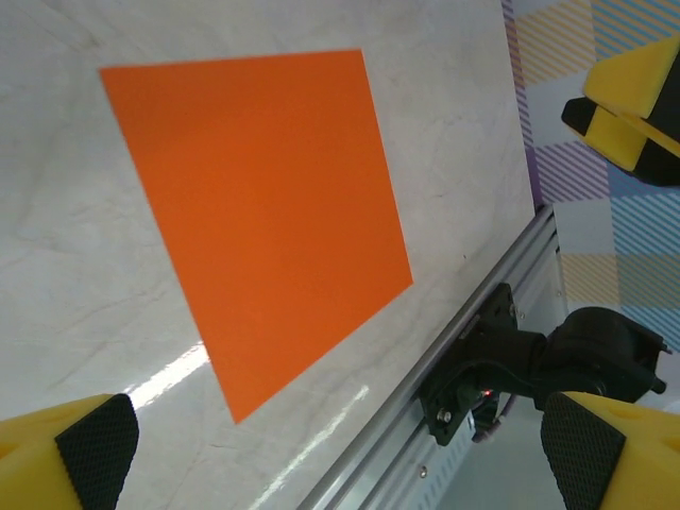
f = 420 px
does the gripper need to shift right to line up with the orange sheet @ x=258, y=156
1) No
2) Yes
1
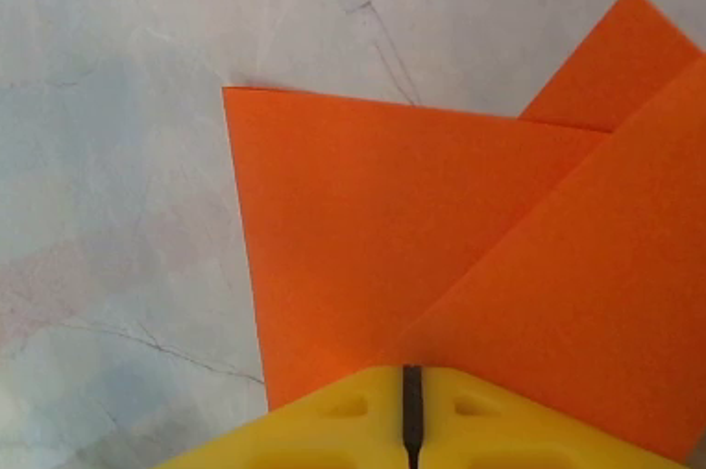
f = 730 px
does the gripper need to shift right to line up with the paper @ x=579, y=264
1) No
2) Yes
2
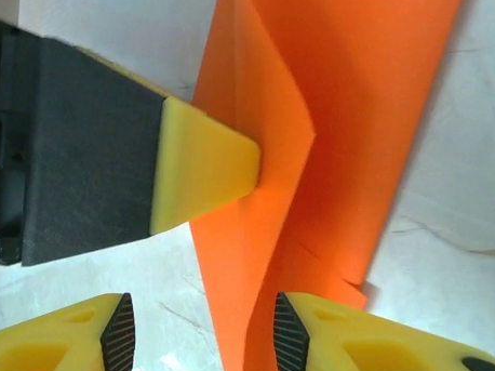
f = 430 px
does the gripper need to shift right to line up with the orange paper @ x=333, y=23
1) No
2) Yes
2
